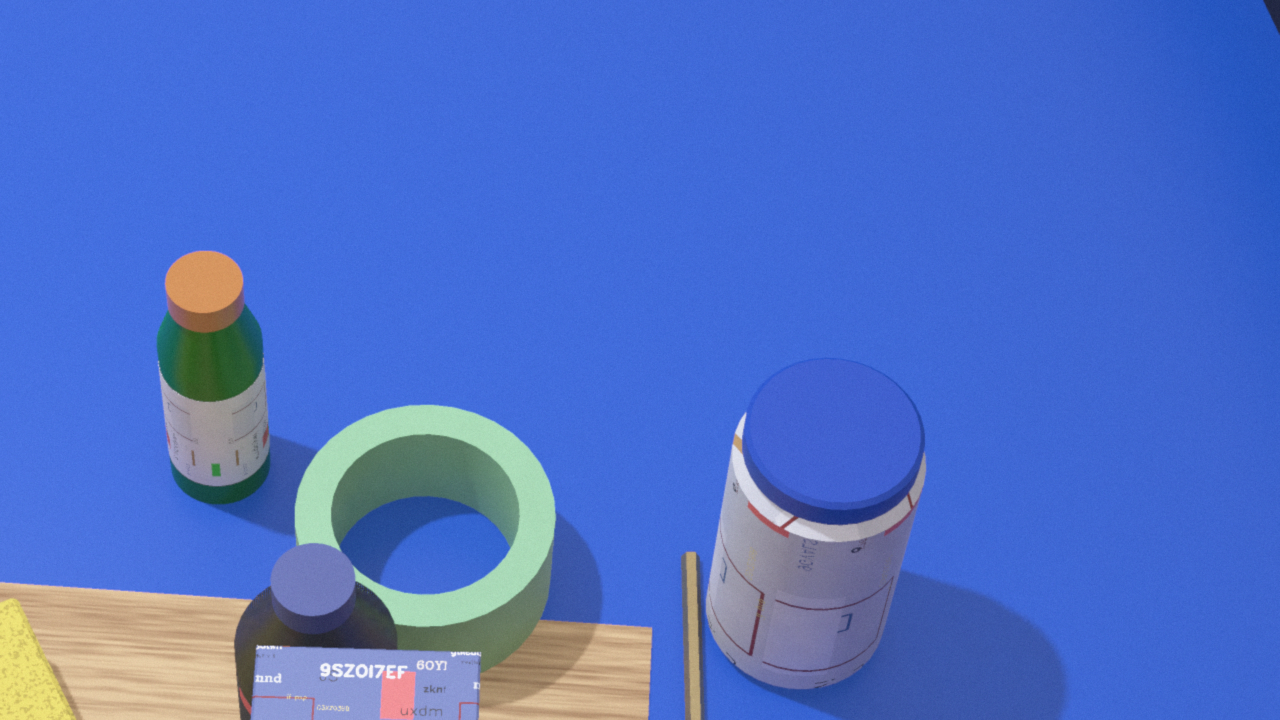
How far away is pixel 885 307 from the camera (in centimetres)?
131.7

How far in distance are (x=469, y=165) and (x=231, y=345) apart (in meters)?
0.226

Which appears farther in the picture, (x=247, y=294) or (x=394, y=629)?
(x=247, y=294)

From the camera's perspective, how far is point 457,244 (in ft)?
4.334

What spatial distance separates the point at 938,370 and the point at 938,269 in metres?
0.056

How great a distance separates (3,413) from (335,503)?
164mm

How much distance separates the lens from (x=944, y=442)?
1.278 metres

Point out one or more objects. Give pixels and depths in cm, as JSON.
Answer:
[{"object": "jar", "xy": [815, 522], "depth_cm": 109.8}]

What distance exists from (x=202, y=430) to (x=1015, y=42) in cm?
46.0

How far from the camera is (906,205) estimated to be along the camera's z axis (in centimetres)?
135.1

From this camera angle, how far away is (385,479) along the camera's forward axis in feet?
4.015

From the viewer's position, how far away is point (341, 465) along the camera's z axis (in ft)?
3.911

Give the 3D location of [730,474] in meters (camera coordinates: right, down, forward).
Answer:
(0.035, 0.044, 1.126)

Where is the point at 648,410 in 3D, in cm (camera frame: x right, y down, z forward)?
(0.4, 2.2, 127.7)

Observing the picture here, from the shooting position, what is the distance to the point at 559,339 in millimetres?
1295

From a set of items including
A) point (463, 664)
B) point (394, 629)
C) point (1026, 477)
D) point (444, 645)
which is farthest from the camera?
point (1026, 477)

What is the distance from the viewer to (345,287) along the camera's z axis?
1303 millimetres

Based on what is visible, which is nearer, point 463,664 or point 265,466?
point 463,664
